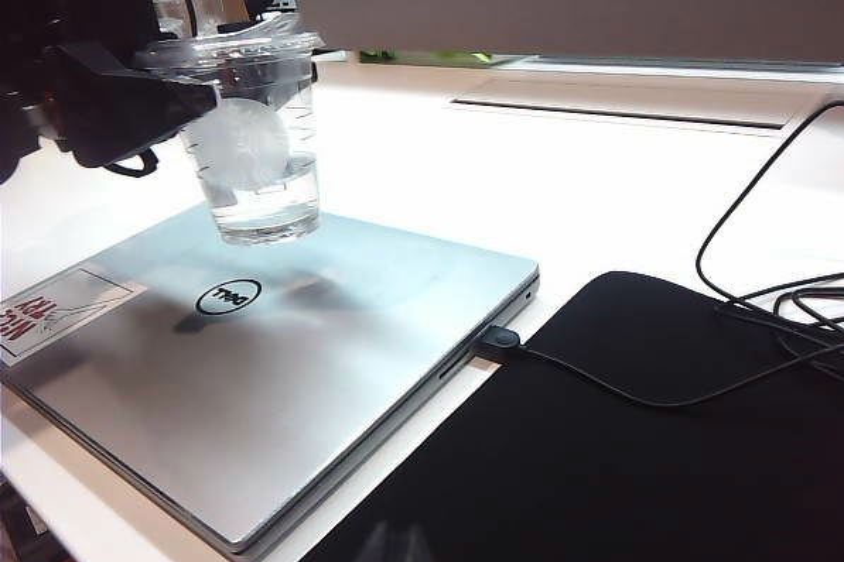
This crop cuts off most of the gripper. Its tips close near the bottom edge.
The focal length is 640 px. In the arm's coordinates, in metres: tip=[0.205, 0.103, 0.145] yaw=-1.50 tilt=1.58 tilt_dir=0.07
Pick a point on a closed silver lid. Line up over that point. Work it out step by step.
Closed silver lid: at (297, 376)
Going straight down, the gripper lands: below the image
Offset right in the image ≈ -0.089 m
Offset up in the image ≈ 0.196 m
Image right, in the arm's axes = (cos(yaw), sin(yaw)) = (cos(-1.50), sin(-1.50)) = (0.071, -0.997)
Image up, in the arm's axes = (-sin(yaw), cos(yaw)) = (0.997, 0.071)
Move = offset right × image right + offset up × image up = -0.089 × (0.071, -0.997) + 0.196 × (0.997, 0.071) = (0.189, 0.103) m
Target = tip + move = (0.205, 0.103) + (0.189, 0.103) = (0.394, 0.206) m
Length of the move = √(0.189² + 0.103²) = 0.215 m
Lined up before moving (within 0.02 m)? 0.215 ≥ 0.02, so no
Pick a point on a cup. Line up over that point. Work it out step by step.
Cup: at (256, 144)
Going straight down, the gripper lands: below the image
Offset right in the image ≈ -0.107 m
Offset up in the image ≈ 0.275 m
Image right, in the arm's axes = (cos(yaw), sin(yaw)) = (cos(-1.50), sin(-1.50)) = (0.071, -0.997)
Image up, in the arm's axes = (-sin(yaw), cos(yaw)) = (0.997, 0.071)
Move = offset right × image right + offset up × image up = -0.107 × (0.071, -0.997) + 0.275 × (0.997, 0.071) = (0.267, 0.126) m
Target = tip + move = (0.205, 0.103) + (0.267, 0.126) = (0.472, 0.229) m
Length of the move = √(0.267² + 0.126²) = 0.295 m
Lined up before moving (within 0.02 m)? 0.295 ≥ 0.02, so no
